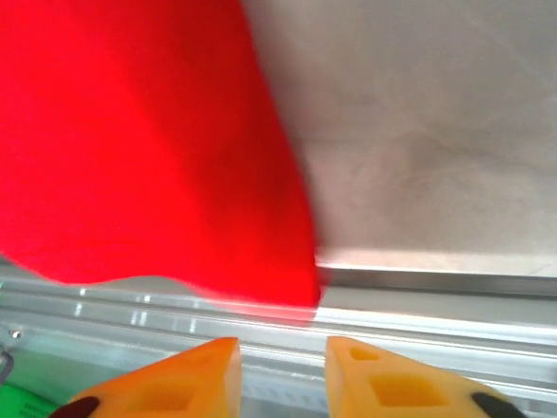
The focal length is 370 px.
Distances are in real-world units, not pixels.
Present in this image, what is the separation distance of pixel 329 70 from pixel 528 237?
60 mm

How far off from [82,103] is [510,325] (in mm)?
132

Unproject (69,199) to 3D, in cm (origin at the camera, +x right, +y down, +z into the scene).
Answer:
(-5.8, -0.3, 10.3)

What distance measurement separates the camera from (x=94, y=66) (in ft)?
0.232

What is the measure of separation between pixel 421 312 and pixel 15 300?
0.833 feet

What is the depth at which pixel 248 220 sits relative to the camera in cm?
9.3

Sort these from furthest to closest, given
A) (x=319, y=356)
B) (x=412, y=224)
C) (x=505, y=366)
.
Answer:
(x=319, y=356) → (x=505, y=366) → (x=412, y=224)

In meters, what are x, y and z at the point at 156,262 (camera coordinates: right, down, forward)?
(-0.039, 0.017, 0.117)

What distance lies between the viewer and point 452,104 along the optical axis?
0.218 feet

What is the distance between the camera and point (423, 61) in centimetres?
6.2

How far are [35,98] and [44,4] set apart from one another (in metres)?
0.022

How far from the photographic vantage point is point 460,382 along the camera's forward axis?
0.215 ft

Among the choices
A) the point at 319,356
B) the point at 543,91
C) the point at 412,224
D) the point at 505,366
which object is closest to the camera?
the point at 543,91

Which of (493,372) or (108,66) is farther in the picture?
(493,372)

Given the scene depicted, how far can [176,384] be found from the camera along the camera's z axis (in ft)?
0.228

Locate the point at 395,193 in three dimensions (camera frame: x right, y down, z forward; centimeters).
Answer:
(2.7, -0.4, 8.5)

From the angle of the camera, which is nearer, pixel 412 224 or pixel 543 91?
pixel 543 91

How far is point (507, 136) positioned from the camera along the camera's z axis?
0.223ft

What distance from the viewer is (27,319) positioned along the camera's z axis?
0.271 meters

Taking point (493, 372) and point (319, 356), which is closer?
point (493, 372)

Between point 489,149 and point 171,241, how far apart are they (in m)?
0.081

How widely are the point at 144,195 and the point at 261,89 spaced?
4.3 centimetres

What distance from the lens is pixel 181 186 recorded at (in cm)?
8.8
